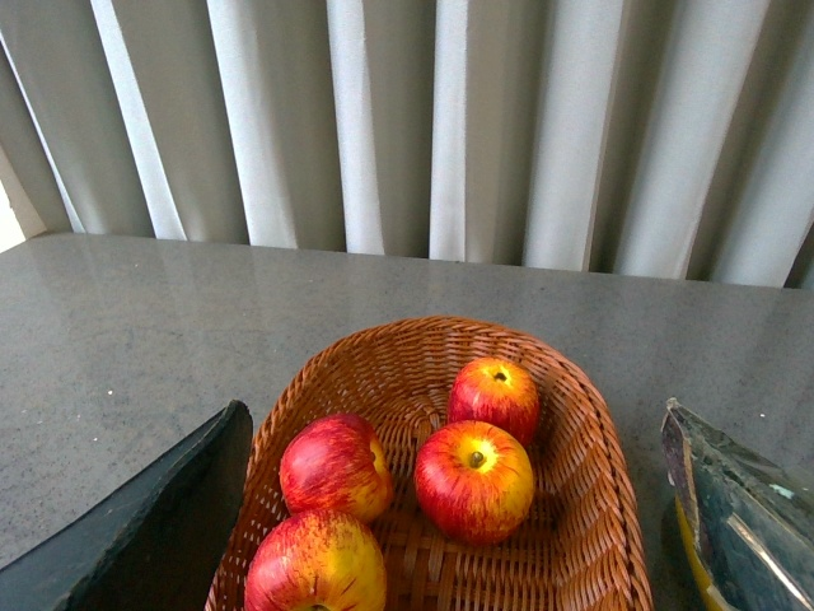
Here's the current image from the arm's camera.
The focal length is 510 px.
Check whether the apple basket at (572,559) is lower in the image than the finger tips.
Yes.
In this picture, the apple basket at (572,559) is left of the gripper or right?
Looks like right.
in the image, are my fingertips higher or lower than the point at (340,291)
The fingertips are lower in the image.
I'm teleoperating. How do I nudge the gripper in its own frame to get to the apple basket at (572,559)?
Move 9.2 cm right, 21.2 cm down and 11.1 cm forward.
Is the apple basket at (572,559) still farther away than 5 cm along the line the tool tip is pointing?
Yes.
